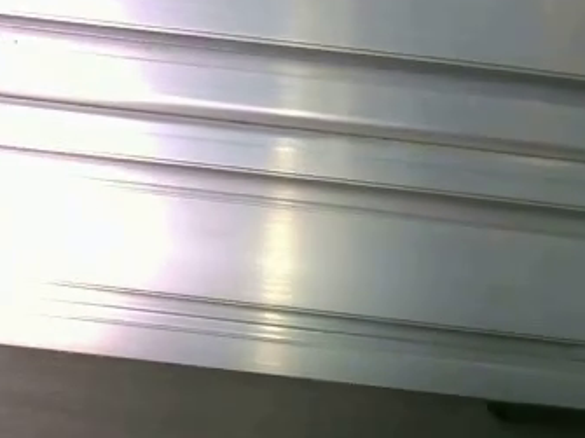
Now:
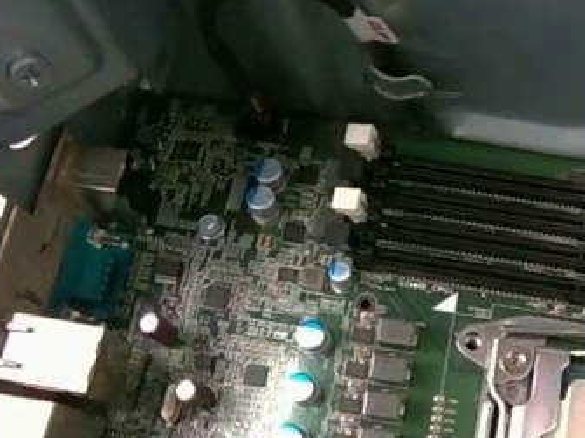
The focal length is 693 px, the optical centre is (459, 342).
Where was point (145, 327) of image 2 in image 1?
out of view
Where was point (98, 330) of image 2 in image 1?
out of view
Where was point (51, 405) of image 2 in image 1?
out of view
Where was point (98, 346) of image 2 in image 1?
out of view
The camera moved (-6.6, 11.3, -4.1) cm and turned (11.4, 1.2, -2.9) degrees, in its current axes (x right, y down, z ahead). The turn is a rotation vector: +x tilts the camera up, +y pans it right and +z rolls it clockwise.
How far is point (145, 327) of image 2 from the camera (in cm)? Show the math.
Same point in image 1: out of view, so can't triangulate
Depth by eye ≈ 18.4 cm
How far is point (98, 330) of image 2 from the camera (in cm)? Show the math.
Same point in image 1: out of view, so can't triangulate
Depth by eye ≈ 16.6 cm
